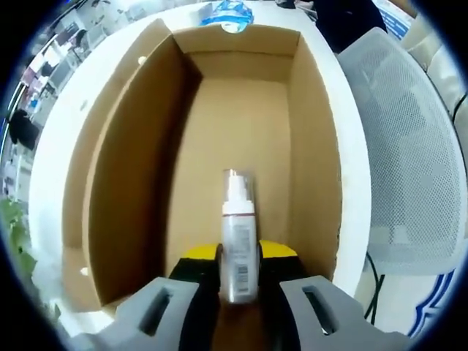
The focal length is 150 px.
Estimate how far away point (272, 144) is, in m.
0.168
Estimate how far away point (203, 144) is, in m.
0.168
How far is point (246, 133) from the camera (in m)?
0.170
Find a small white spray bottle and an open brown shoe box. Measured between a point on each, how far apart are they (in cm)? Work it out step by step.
Small white spray bottle: at (238, 234), depth ≈ 10.3 cm
Open brown shoe box: at (124, 168), depth ≈ 10.2 cm
Gap across the image ≈ 10.6 cm
Depth gap = 10.3 − 10.2 = 0.1 cm
Distance = √(gap across the image² + depth gap²) = √(10.6² + 0.1²) = 10.6 cm
